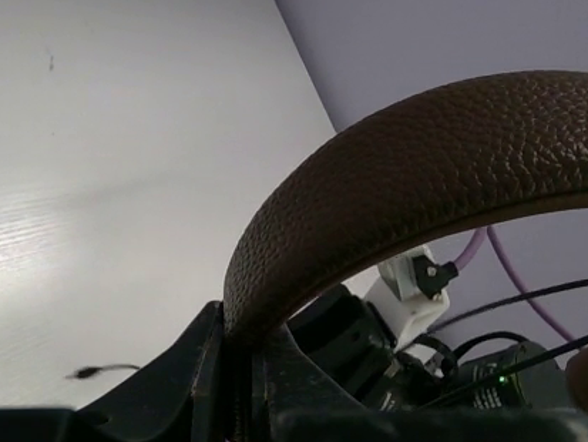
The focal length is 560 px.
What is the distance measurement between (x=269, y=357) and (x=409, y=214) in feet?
0.12

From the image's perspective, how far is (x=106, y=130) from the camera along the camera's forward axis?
22.77 inches

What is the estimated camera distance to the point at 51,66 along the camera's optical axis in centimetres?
55.8

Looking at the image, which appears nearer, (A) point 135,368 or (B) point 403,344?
(B) point 403,344

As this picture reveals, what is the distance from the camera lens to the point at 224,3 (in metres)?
0.82

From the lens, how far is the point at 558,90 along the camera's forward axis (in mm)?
95

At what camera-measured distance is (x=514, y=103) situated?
0.10 metres

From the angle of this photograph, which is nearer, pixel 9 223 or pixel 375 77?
pixel 9 223

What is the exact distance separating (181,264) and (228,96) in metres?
0.27

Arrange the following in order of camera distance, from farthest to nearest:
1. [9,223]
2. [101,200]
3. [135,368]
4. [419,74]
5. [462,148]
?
1. [419,74]
2. [101,200]
3. [135,368]
4. [9,223]
5. [462,148]

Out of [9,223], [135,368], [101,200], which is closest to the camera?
[9,223]

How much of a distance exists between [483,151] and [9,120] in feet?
1.67

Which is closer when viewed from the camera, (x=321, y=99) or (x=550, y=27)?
(x=550, y=27)

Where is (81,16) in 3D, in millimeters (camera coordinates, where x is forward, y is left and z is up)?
(611, 234, 225)

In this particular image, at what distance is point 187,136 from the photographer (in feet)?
2.17

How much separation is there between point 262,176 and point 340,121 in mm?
242

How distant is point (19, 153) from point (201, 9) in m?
0.38

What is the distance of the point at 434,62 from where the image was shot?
0.81 meters

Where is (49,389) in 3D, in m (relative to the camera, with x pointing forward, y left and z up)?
(0.436, 0.200, -0.138)

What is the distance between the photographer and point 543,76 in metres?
0.10

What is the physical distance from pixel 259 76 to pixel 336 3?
184 mm

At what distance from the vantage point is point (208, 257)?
0.61m

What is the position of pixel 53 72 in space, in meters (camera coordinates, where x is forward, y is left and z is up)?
(0.556, 0.243, 0.150)
